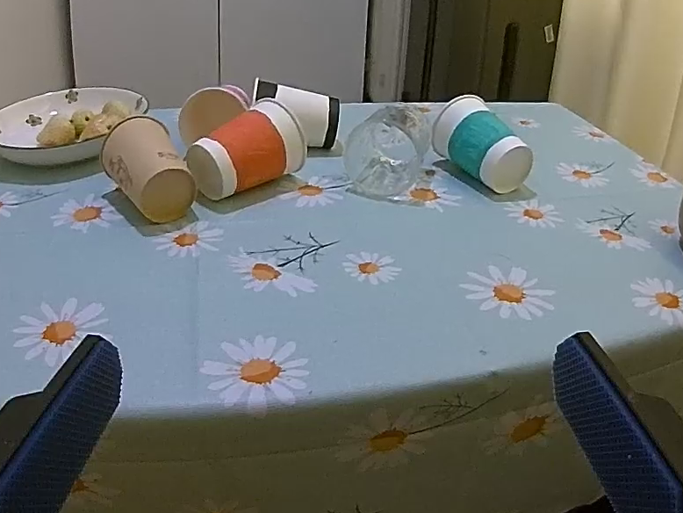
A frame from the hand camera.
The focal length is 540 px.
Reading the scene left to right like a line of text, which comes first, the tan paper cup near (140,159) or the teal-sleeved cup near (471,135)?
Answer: the tan paper cup
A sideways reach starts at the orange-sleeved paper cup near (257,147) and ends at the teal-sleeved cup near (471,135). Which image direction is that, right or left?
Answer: right
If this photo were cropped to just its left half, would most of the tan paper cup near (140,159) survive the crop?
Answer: yes
